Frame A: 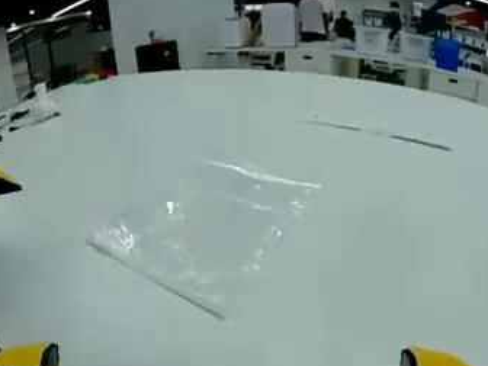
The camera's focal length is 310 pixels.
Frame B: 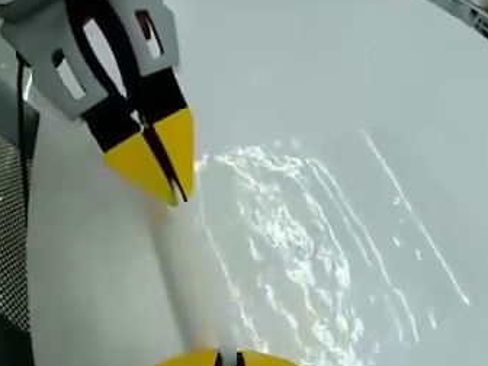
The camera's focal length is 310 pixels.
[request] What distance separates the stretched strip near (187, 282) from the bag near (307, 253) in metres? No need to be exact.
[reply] 0.07
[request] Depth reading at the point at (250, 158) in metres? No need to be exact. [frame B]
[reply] 0.23
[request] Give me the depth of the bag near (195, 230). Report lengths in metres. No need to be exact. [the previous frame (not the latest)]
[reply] 0.29
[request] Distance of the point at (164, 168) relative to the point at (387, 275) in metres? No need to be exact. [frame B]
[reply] 0.15
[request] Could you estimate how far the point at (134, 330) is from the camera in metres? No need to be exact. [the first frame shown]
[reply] 0.19
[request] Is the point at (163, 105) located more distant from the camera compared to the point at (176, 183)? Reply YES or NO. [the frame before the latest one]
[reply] YES
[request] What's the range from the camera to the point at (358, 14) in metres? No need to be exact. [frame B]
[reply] 0.51
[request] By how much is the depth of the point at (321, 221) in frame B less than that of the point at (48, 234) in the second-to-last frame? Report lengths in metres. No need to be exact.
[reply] 0.09
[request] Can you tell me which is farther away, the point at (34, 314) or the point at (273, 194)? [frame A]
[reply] point at (273, 194)
